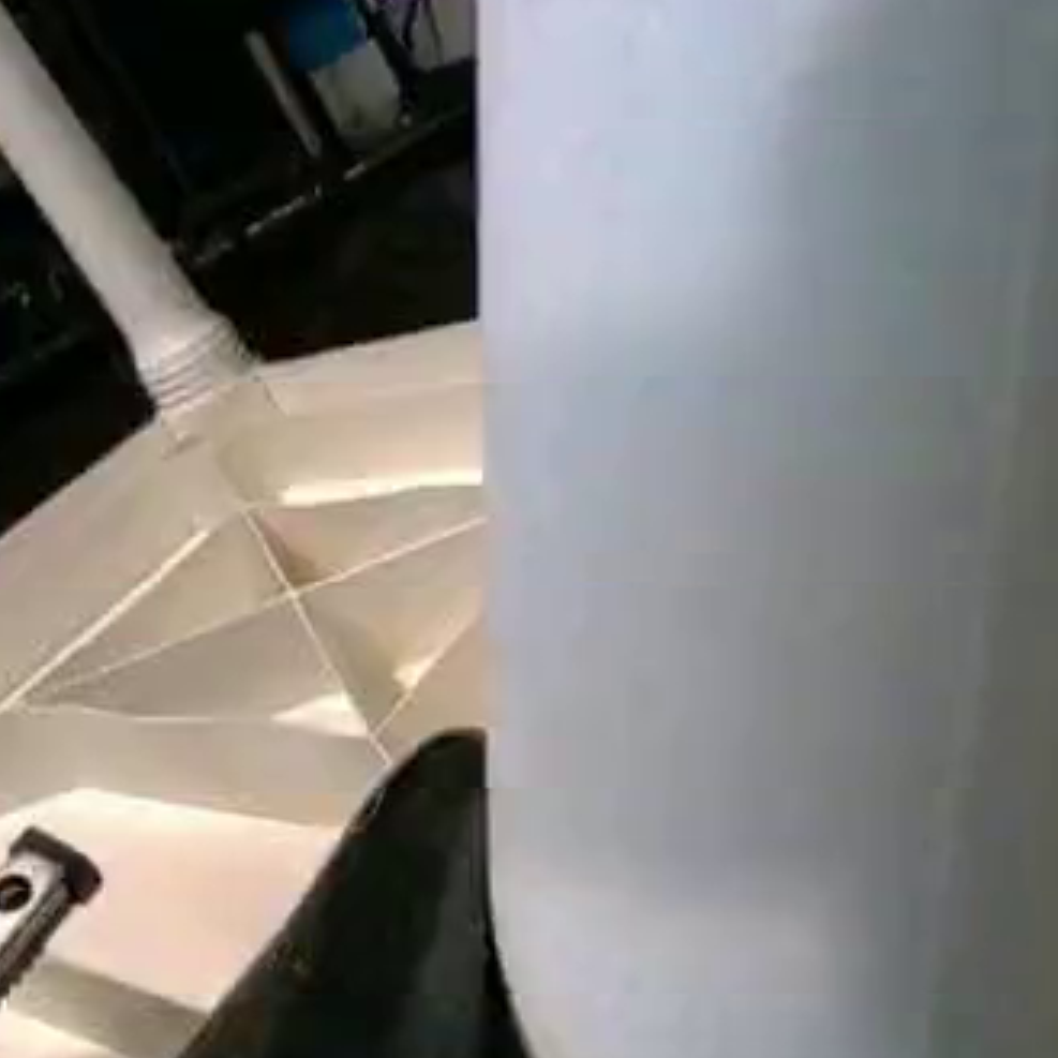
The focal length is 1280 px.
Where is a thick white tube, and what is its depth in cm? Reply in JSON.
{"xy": [36, 152], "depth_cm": 58.3}
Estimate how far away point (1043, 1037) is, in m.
0.06
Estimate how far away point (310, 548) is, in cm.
47.9
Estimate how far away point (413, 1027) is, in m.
0.06
